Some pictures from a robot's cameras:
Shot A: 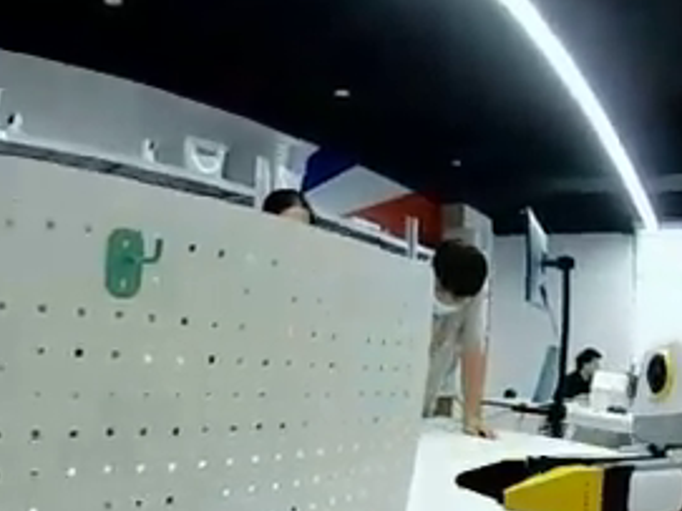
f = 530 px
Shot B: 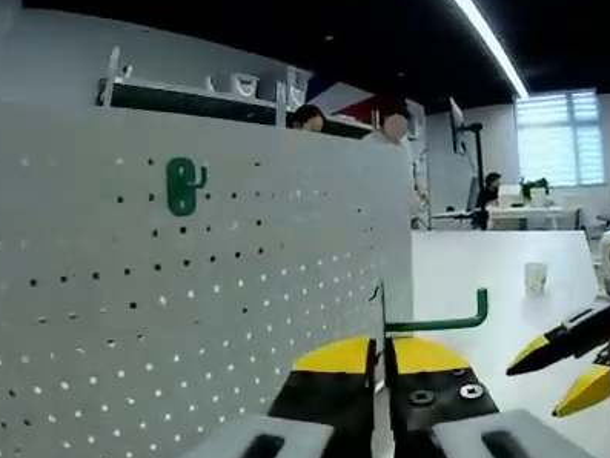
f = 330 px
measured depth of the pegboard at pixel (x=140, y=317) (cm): 22
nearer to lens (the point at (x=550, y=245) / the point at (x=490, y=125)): point at (x=550, y=245)
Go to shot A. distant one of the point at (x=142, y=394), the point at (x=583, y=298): point at (x=583, y=298)
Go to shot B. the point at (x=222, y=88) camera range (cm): 288
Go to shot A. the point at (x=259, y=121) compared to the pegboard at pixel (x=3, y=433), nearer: pegboard at pixel (x=3, y=433)
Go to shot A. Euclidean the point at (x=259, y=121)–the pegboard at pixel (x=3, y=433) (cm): 369
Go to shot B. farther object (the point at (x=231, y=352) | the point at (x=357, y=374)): point at (x=231, y=352)
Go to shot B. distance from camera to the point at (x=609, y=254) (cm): 18
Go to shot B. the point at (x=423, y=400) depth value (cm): 7
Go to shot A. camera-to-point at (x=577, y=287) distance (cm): 562
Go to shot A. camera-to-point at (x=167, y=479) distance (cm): 33
